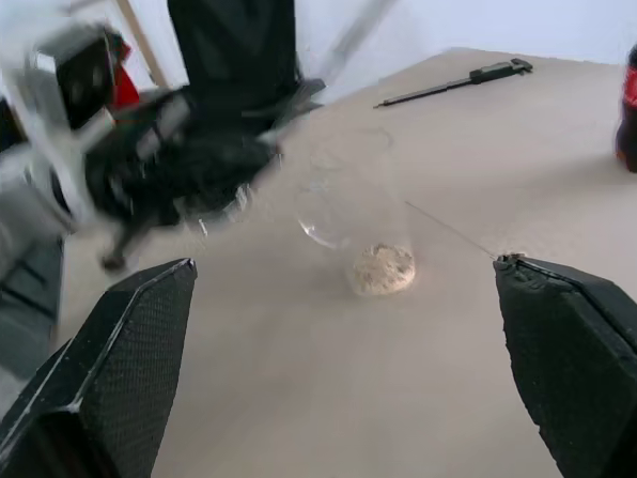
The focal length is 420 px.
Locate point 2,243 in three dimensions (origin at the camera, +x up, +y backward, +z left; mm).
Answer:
(-3, -298, 231)

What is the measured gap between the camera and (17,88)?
20.2 centimetres

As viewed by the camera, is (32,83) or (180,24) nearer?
(32,83)

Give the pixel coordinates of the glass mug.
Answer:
[350, 203]

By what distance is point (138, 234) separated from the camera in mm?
254

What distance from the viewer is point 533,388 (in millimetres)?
83

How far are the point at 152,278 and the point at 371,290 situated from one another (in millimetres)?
277

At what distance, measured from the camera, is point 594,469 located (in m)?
0.066

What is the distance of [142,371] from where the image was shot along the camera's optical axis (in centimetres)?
6.9

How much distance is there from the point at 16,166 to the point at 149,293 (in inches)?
10.50

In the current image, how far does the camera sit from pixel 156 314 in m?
0.076

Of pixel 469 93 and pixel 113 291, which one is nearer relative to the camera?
pixel 113 291

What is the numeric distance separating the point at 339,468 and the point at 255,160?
7.20 inches

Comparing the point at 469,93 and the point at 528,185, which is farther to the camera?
the point at 469,93

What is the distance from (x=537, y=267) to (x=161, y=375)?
76 millimetres

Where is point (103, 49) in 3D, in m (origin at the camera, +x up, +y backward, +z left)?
(0.101, -0.219, 0.115)

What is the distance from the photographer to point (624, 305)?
0.069 m

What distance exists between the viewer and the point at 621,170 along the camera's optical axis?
386 mm
